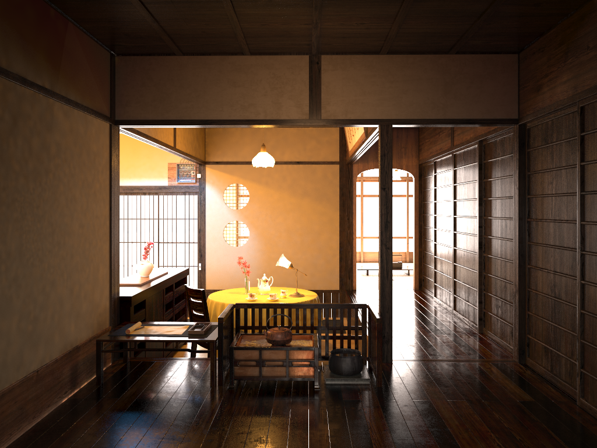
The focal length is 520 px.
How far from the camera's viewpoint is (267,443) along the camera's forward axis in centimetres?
285

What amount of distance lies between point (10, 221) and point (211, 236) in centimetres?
543

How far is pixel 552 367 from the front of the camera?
389 centimetres

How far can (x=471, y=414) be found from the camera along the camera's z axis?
3.25 m

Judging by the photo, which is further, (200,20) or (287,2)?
(200,20)

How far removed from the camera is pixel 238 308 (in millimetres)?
4330

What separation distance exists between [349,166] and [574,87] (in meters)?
4.91

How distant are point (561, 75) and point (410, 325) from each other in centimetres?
312

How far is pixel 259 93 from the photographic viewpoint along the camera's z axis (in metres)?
4.38

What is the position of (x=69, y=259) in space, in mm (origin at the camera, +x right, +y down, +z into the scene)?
(-1589, 352, 3579)

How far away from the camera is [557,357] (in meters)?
3.81

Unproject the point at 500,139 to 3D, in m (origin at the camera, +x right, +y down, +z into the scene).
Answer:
(1.93, -0.67, 4.93)

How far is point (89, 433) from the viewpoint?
298 centimetres

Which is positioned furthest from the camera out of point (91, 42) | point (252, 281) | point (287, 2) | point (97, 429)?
point (252, 281)

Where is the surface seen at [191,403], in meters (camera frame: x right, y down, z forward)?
(-0.71, 1.29, 3.43)

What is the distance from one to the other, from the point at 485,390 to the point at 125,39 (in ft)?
12.3

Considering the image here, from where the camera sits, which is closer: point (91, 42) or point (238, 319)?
point (91, 42)

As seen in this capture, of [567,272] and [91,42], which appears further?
[91,42]

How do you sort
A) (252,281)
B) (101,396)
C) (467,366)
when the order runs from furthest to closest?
1. (252,281)
2. (467,366)
3. (101,396)

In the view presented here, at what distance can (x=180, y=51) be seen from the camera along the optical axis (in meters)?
4.28

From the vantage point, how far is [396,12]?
346cm

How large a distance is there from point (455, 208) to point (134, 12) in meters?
4.33

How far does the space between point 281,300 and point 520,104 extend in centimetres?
320
